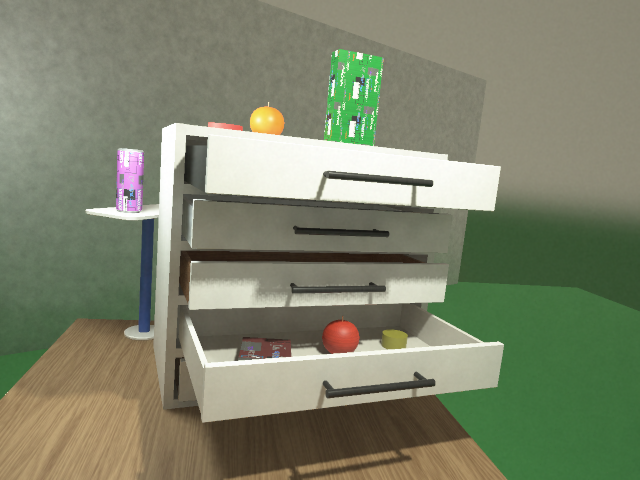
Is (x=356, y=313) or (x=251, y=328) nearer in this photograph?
(x=251, y=328)

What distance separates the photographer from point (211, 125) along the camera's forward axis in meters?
0.944

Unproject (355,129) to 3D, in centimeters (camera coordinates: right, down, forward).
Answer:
(6.7, -20.9, 89.8)

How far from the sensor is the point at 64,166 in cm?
293.9

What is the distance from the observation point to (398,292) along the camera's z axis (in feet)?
2.836

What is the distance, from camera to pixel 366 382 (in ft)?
2.215

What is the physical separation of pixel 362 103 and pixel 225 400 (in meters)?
0.580

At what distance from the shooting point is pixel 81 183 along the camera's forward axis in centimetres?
301.8

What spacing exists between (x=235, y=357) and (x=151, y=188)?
2781 millimetres

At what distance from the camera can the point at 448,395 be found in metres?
2.939

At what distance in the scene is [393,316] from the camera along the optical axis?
1.020 m

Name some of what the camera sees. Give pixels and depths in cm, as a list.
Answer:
- cylinder (394, 339): 88.2 cm

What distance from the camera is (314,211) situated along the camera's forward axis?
0.784 m

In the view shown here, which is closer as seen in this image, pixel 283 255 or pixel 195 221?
pixel 195 221

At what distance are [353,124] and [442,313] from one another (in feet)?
13.336

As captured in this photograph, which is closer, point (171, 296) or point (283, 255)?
point (171, 296)

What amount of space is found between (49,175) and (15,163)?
186mm

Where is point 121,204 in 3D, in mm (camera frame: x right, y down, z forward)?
(-418, -75, 1001)
